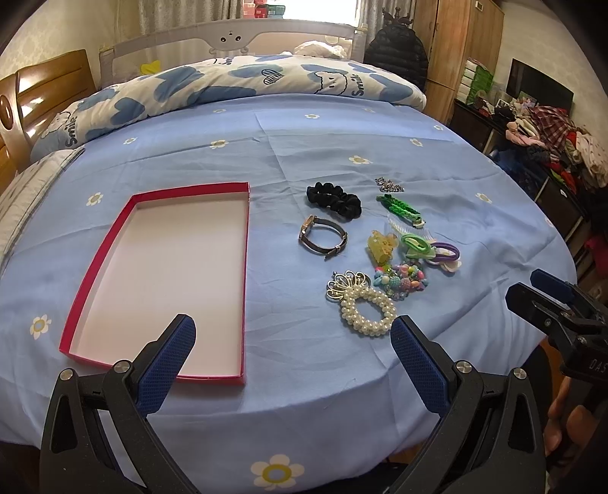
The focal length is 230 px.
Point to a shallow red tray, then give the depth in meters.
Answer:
(243, 266), 0.270 meters

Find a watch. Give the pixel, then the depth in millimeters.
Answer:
(323, 237), 313 millimeters

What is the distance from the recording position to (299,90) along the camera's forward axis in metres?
0.809

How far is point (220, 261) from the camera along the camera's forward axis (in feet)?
0.899

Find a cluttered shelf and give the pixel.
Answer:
[550, 144]

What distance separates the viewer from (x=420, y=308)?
0.234 meters

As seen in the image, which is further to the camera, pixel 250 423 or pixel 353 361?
pixel 353 361

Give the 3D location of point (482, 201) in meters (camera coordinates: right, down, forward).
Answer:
(0.447, -0.114, 0.415)

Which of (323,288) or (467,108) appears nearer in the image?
(323,288)

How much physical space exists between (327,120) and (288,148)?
0.274 m

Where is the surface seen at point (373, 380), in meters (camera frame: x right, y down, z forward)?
(0.072, 0.117, 0.178)

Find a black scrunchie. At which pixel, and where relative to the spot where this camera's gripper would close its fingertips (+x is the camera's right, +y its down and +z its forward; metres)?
(334,200), offset (0.062, -0.110, 0.213)

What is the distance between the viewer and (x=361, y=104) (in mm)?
852

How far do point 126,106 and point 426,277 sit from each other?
1060 millimetres

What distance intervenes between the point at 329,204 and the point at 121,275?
315mm

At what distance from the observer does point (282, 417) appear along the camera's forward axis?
157 mm

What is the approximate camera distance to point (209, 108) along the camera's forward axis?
0.718m

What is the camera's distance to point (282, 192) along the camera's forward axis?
1.253 ft

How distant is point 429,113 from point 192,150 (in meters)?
2.329

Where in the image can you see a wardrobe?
[456,45]

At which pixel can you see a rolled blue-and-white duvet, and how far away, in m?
[227, 87], 0.725 m

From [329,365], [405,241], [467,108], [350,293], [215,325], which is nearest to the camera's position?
[329,365]

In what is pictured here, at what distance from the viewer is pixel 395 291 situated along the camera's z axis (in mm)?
252
